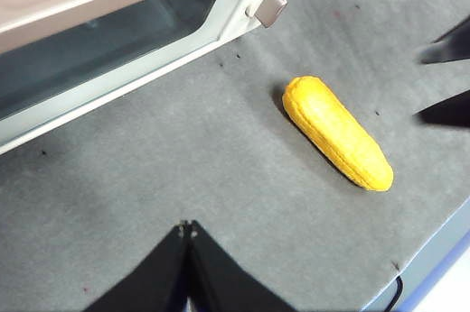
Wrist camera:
In the image from the wrist camera, what shift lines the gripper up on the handle near x=3, y=15?
=> 0.067 metres left, 0.065 metres up
Sideways, where's the corn near x=312, y=105 compared to the fingertips?
=> 0.115 metres right
would 0.44 metres of forward travel leave the gripper short of the corn near x=312, y=105
=> no
Along the approach direction, how far must the gripper still advance to reach the handle near x=3, y=15?
=> 0.050 metres
